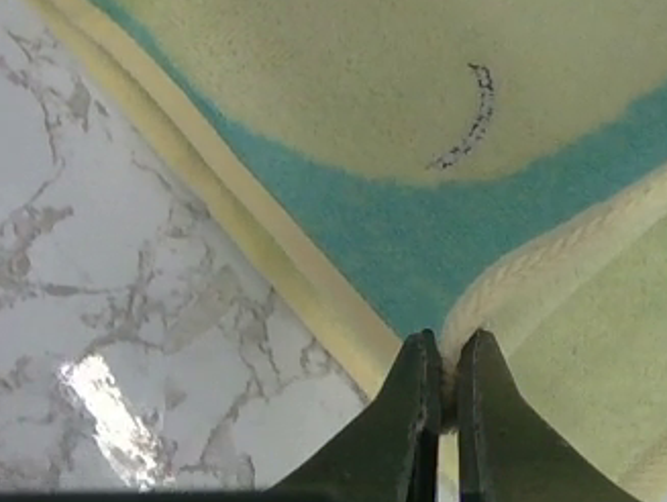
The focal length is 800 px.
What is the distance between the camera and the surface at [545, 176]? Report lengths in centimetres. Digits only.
21.1
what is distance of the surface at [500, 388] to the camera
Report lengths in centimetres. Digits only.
11.0
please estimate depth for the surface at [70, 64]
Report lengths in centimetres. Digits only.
20.6
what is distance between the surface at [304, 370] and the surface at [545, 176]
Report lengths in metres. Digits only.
0.083
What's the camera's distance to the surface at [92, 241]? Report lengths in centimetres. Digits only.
20.8
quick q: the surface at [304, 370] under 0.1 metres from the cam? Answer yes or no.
no
